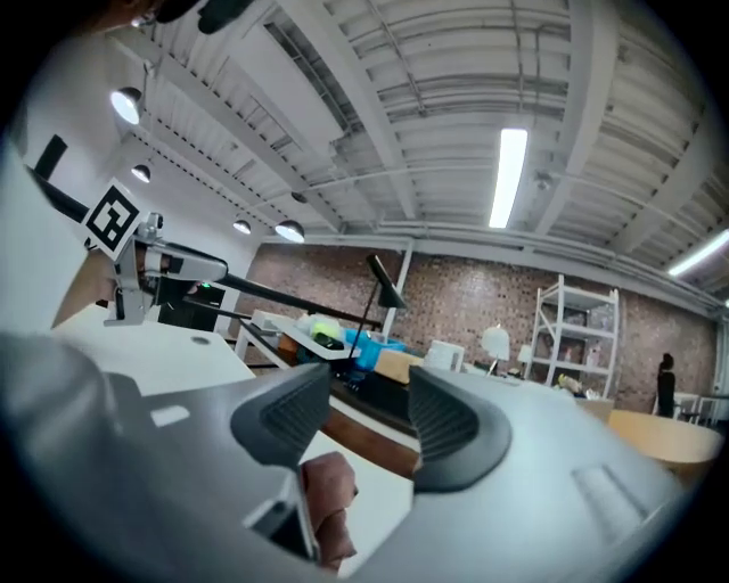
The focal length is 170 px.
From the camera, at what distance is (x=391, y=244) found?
3.161m

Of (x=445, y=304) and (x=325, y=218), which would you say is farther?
(x=325, y=218)

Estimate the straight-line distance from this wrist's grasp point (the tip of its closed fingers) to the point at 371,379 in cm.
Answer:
44.3

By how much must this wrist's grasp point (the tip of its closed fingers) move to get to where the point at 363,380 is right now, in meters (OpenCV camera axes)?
(0.000, 0.246, 0.383)

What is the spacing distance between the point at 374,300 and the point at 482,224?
7.345 ft

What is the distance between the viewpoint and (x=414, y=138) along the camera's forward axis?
1.548 meters

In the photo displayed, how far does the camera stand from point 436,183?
2.079 m

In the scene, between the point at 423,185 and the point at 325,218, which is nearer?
the point at 423,185

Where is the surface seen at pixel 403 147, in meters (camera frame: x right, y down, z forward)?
(0.448, -1.634, 1.711)

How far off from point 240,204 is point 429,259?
5676mm

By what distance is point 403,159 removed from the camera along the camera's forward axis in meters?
1.835

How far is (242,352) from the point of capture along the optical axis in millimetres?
843

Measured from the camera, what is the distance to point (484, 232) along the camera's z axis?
214.1cm

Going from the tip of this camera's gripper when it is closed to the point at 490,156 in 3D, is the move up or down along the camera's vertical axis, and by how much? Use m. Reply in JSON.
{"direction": "up", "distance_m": 1.443}

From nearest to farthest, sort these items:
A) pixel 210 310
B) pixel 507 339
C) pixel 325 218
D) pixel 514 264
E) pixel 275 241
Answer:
1. pixel 507 339
2. pixel 210 310
3. pixel 514 264
4. pixel 325 218
5. pixel 275 241

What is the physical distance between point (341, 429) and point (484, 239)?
2967mm

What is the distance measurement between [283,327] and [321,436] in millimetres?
523

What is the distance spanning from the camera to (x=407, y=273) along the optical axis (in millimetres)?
2876

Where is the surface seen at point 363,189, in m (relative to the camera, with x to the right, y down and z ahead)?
(-0.036, -1.492, 2.509)

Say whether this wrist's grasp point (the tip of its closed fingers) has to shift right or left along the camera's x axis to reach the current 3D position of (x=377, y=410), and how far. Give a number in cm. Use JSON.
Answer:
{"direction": "right", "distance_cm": 3.9}

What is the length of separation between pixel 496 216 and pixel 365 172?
6.031 ft

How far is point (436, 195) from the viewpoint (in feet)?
7.488

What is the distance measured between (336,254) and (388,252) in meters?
1.253

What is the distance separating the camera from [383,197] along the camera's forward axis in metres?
2.682

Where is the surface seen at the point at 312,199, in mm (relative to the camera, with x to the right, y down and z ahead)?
(-1037, -1638, 3060)

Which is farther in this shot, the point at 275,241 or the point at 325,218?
the point at 275,241

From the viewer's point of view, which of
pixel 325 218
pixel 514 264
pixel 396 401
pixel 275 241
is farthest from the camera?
pixel 275 241
